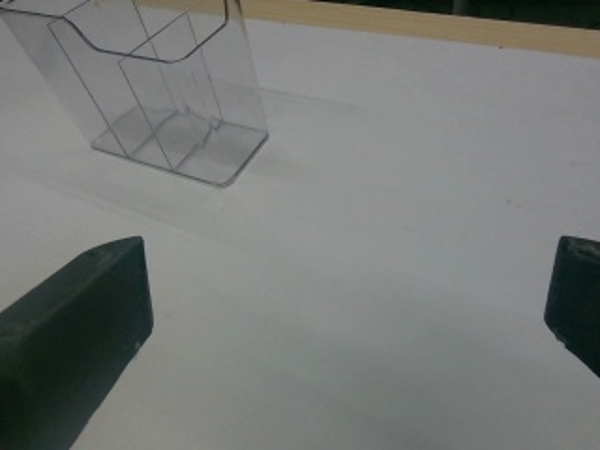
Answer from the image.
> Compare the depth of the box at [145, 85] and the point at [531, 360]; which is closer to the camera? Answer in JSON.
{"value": "point at [531, 360]"}
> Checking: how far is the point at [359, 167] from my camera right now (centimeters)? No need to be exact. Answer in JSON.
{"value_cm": 26}
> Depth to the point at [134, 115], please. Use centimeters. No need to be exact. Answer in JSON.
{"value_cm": 24}
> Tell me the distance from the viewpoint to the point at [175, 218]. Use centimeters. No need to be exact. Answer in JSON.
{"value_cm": 25}
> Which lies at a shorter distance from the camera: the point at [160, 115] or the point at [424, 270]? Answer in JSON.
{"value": "point at [424, 270]"}
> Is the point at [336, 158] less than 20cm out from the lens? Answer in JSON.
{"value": false}
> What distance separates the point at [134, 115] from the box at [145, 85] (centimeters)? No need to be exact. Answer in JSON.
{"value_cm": 3}
